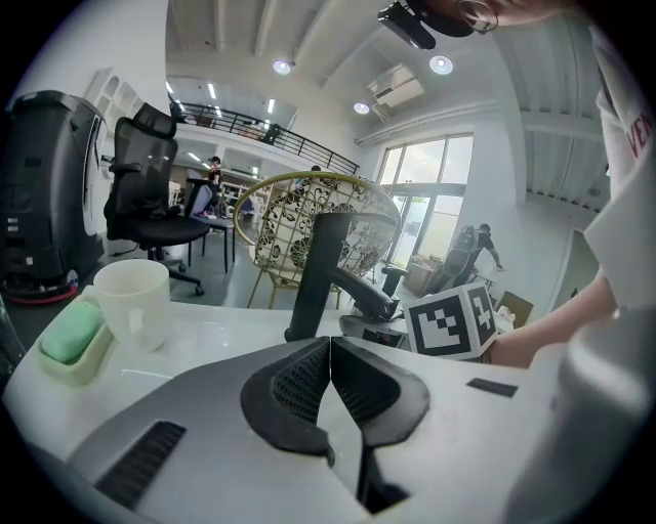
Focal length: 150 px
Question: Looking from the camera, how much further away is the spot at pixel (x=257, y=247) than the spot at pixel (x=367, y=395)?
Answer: 29.6 cm.

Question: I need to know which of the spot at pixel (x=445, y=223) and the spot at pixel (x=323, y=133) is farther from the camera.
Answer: The spot at pixel (x=323, y=133).

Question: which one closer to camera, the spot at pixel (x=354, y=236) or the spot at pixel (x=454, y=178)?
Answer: The spot at pixel (x=354, y=236).

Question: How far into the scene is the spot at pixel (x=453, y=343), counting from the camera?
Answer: 10.4 cm.

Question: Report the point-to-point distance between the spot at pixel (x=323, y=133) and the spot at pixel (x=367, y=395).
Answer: 655.3 cm.

